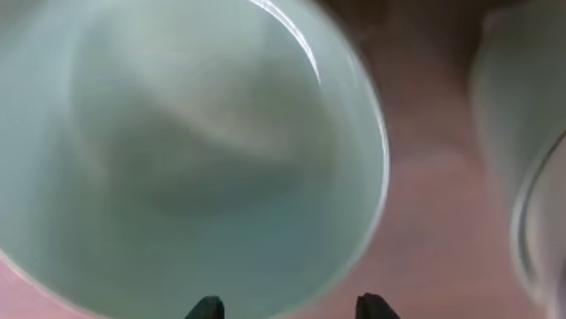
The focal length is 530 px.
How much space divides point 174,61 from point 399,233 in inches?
4.64

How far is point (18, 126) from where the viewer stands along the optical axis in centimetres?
16.8

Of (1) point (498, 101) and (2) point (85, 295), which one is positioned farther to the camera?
(2) point (85, 295)

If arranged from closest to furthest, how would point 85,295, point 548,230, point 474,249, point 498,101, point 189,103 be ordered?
point 548,230 → point 498,101 → point 85,295 → point 189,103 → point 474,249

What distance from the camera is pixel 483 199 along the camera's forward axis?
217mm

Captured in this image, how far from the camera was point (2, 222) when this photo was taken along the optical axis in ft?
0.518

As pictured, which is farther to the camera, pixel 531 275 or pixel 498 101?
pixel 498 101

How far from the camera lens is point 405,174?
213 millimetres

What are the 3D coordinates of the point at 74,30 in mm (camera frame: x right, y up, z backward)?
(-70, 43, -177)

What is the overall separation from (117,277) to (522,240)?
12.4cm

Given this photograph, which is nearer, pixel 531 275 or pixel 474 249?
pixel 531 275

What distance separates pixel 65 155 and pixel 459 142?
14.5cm

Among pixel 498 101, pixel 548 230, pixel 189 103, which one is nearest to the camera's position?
pixel 548 230

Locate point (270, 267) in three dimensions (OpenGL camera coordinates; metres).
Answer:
(-0.004, -0.035, -0.176)

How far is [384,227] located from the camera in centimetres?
22.6

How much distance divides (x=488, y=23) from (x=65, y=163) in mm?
154

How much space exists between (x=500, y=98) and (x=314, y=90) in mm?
67

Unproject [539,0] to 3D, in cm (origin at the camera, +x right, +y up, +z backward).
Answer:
(8.6, 5.3, -17.3)

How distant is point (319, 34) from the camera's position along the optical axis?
179 millimetres

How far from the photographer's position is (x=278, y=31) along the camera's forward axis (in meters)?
0.182

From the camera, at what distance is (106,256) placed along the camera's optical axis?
0.583ft

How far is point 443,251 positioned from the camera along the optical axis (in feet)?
0.758

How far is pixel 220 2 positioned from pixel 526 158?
0.113m
